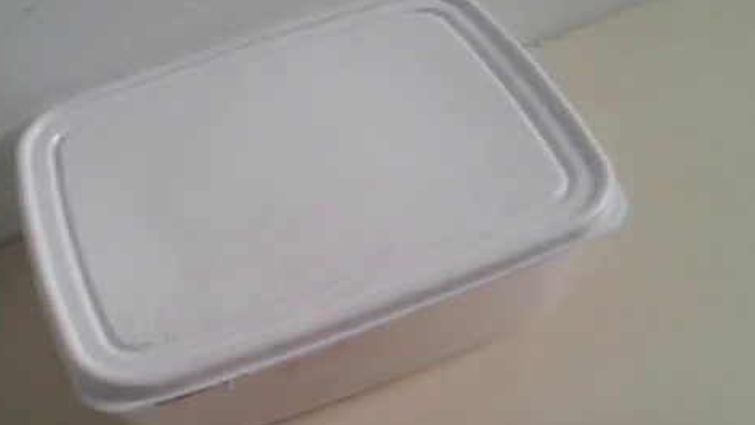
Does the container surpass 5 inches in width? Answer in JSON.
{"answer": true}
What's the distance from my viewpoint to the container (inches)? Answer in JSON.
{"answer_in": 10.1}
